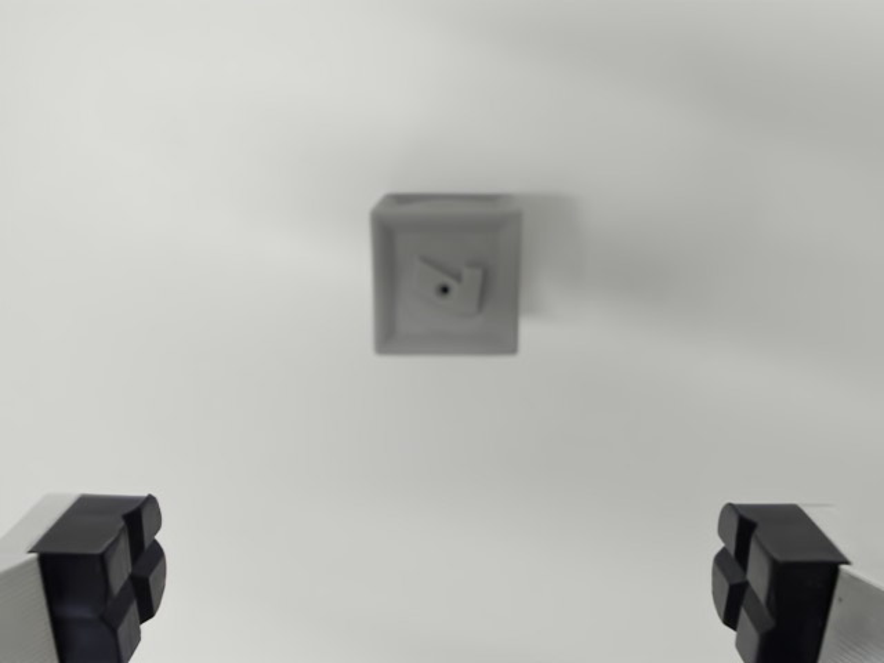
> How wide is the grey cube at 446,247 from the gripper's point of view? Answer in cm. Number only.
5.2
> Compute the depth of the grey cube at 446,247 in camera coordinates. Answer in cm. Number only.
25.3
